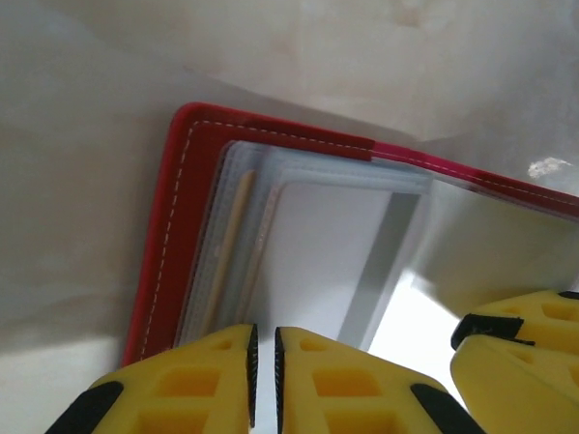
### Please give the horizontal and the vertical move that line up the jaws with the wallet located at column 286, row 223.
Right 4 millimetres, then up 28 millimetres.

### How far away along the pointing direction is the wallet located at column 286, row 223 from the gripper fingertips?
10 millimetres.

